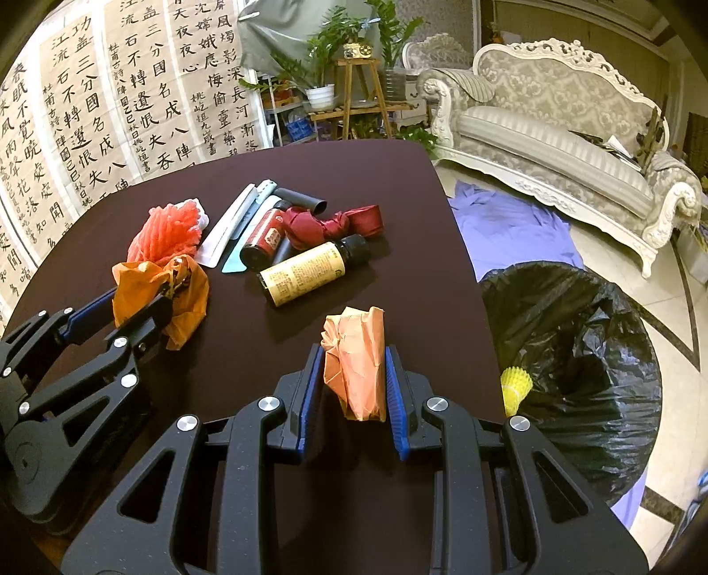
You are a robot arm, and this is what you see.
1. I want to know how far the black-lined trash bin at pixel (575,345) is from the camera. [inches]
approx. 10.0 inches
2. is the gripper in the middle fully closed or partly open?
partly open, around something
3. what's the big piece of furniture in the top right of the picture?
it's an ornate white sofa with a patterned back and carved trim.
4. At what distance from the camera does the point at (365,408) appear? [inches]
approx. 3.7 inches
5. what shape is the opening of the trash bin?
it's roughly round.
